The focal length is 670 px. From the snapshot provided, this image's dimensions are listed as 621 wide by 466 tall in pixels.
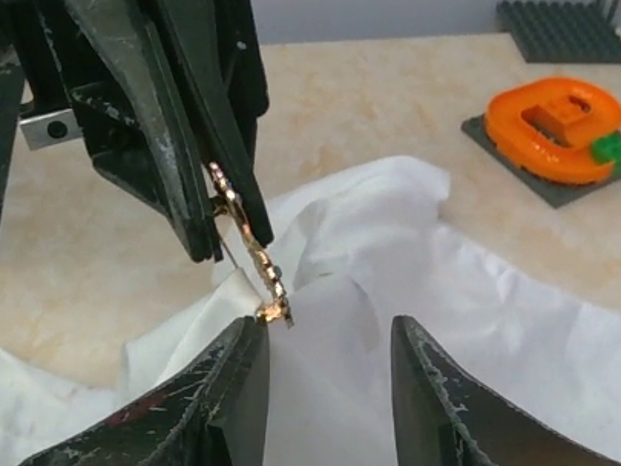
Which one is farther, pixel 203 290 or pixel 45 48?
pixel 203 290

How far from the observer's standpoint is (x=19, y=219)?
529 millimetres

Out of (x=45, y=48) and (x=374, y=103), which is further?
(x=374, y=103)

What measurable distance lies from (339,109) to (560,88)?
219 millimetres

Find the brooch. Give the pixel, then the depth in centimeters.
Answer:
(244, 238), 16.3 centimeters

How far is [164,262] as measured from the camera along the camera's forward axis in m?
0.504

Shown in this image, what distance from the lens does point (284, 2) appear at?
770 mm

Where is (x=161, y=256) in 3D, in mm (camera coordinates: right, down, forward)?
(-112, 18, 507)

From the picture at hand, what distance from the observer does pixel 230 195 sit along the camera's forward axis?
0.156 m

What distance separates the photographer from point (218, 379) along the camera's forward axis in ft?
0.344

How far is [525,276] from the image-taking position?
503mm

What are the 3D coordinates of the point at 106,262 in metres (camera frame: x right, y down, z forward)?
(-0.151, 0.022, 0.502)

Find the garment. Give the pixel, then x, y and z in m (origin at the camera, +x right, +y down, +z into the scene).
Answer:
[551, 345], at (0.168, 0.079, 0.452)

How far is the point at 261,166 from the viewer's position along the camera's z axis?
0.587m

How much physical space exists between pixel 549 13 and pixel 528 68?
12.7cm

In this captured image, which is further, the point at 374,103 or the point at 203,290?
the point at 374,103

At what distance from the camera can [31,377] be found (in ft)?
1.381

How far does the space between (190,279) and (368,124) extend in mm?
244

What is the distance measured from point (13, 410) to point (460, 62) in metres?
0.553
